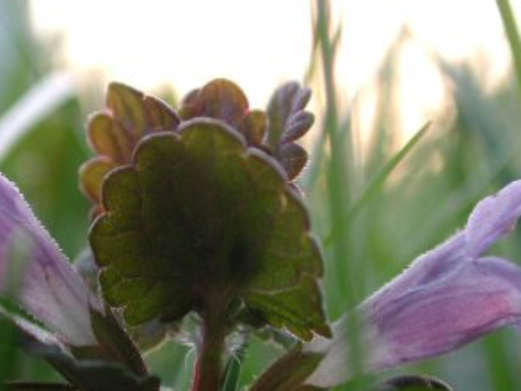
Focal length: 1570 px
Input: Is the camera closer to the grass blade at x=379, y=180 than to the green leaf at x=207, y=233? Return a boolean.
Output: false
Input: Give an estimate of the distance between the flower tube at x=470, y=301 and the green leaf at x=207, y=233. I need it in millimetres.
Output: 17 millimetres
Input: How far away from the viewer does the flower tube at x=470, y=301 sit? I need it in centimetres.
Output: 9.4 centimetres
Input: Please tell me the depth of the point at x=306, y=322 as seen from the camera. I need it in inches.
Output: 3.6 inches
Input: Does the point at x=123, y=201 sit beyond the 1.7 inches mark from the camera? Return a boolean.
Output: true
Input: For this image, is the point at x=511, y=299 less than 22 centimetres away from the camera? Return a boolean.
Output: true
